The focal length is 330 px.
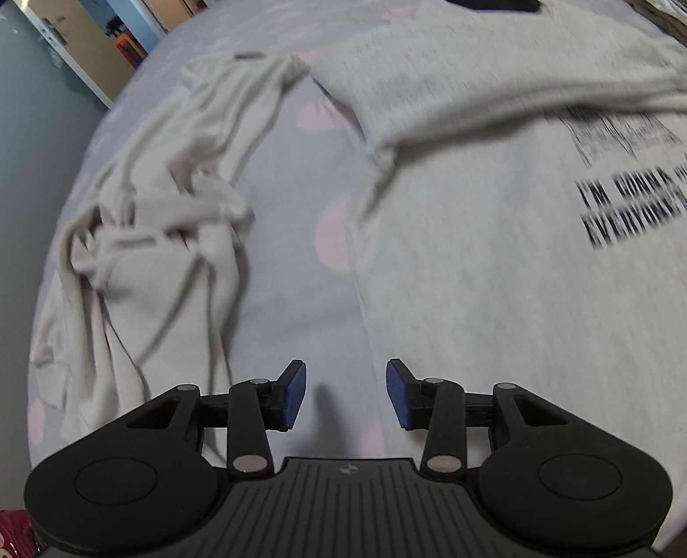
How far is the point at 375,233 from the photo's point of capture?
22.5cm

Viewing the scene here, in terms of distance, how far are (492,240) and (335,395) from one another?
0.454 feet

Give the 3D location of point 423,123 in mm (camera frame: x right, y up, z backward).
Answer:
(57, 112, -214)

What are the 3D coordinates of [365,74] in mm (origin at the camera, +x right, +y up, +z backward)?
(19, 178, -248)

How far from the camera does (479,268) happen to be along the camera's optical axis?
19.3 cm

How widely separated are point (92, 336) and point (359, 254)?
21.5cm

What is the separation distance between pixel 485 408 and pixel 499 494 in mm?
46

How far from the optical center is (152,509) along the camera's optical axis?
41mm

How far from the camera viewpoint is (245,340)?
0.223 meters

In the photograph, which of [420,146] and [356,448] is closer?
[356,448]

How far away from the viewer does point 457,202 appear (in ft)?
0.702

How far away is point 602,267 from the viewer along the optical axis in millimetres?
163

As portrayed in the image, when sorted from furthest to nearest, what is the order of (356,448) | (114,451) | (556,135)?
(556,135)
(356,448)
(114,451)

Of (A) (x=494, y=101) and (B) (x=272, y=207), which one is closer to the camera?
(A) (x=494, y=101)

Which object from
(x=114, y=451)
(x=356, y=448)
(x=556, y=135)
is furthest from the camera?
(x=556, y=135)

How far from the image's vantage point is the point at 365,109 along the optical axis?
0.232m

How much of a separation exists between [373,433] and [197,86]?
0.447 meters

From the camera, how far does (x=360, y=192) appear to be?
23.4cm

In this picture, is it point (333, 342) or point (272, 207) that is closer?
point (333, 342)

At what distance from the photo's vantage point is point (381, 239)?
0.728 ft

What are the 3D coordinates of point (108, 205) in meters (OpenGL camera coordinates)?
(-0.190, 0.061, -0.214)

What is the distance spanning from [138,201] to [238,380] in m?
0.155

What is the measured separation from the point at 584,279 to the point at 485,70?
173 mm
